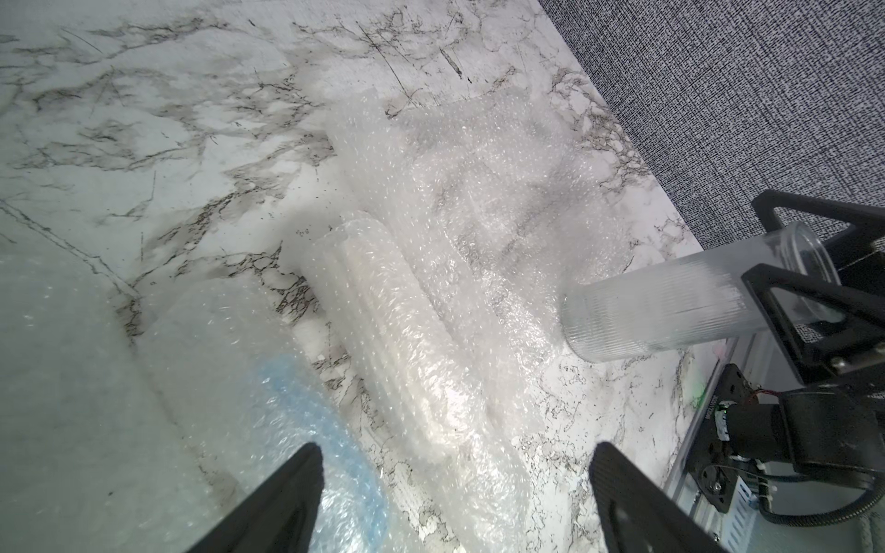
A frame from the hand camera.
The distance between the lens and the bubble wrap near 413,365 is 20 cm.
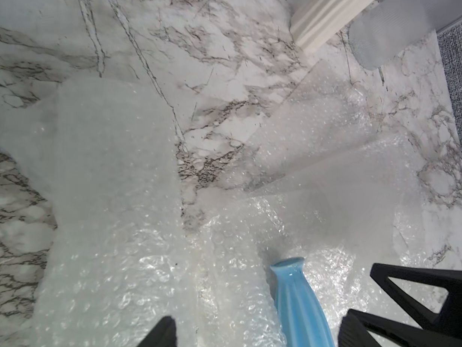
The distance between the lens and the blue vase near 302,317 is 23 cm.
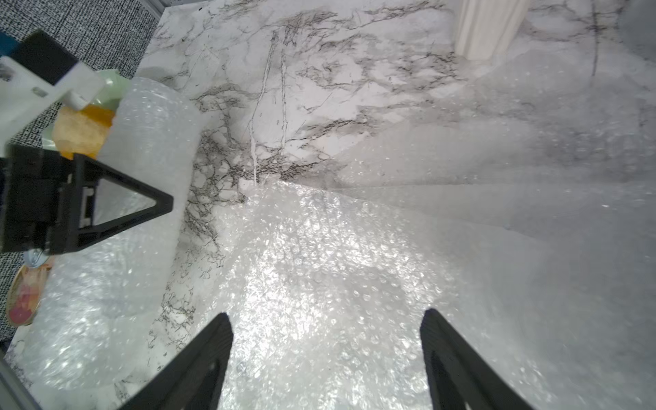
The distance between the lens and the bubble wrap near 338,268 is 25 cm.
